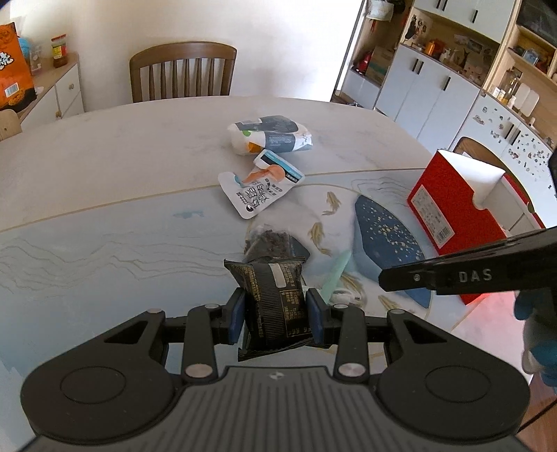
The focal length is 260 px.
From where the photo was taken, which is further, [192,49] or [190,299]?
[192,49]

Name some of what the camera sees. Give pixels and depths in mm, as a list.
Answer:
- open red box [453, 204]: 308 mm
- wooden chair [187, 69]: 904 mm
- table [104, 166]: 317 mm
- black snack packet [275, 296]: 132 mm

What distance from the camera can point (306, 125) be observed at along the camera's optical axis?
1.640 ft

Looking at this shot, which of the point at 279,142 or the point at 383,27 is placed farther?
the point at 383,27

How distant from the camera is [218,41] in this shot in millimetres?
899

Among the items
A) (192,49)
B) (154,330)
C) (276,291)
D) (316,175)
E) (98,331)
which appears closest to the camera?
(154,330)

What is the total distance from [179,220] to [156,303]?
0.103 metres

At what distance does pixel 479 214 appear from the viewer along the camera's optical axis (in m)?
0.265

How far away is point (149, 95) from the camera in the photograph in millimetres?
876

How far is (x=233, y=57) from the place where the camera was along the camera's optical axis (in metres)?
0.916

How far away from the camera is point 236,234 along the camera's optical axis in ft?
0.947

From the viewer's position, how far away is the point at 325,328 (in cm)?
9.5

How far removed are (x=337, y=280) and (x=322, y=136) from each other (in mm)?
315

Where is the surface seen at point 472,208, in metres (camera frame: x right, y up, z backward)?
(0.259, 0.030, -0.276)

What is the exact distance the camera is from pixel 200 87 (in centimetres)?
98.8

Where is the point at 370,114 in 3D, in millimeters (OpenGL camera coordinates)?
(260, 326, -646)

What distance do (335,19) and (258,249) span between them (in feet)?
4.266

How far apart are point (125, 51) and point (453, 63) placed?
8.183 feet
